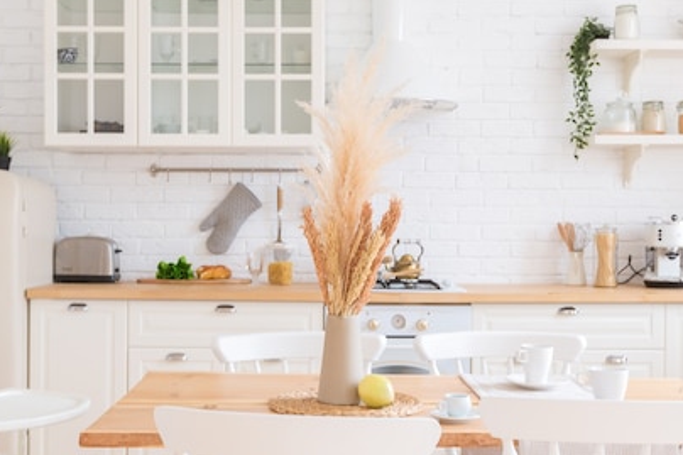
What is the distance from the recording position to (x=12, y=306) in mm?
3863

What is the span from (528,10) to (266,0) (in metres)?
1.27

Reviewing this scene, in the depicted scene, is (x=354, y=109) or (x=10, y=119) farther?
(x=10, y=119)

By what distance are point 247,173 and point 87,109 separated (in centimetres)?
80

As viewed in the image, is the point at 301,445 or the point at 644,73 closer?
the point at 301,445

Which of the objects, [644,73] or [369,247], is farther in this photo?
[644,73]

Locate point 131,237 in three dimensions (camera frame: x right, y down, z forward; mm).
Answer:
(-1002, 49, 4596)

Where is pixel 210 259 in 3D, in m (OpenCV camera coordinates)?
(-0.63, 0.15, 4.60)

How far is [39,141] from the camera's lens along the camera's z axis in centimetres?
460

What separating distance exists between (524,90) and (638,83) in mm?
542

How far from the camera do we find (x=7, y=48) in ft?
15.0

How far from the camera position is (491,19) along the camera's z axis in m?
4.62

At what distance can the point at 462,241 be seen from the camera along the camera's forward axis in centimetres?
460

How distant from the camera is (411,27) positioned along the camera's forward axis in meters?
4.60

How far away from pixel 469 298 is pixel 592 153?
1.18 meters

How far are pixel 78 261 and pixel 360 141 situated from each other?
8.91 feet

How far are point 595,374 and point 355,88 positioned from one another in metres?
0.87

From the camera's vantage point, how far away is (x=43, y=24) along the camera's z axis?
15.1 ft

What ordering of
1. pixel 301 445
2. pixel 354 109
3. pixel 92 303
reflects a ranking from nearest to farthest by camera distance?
pixel 301 445
pixel 354 109
pixel 92 303

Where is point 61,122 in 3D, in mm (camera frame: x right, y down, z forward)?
(-1227, -459, 4251)

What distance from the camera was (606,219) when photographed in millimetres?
4613

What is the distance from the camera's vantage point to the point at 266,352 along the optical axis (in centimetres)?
283

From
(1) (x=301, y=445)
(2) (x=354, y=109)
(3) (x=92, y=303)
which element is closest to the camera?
(1) (x=301, y=445)
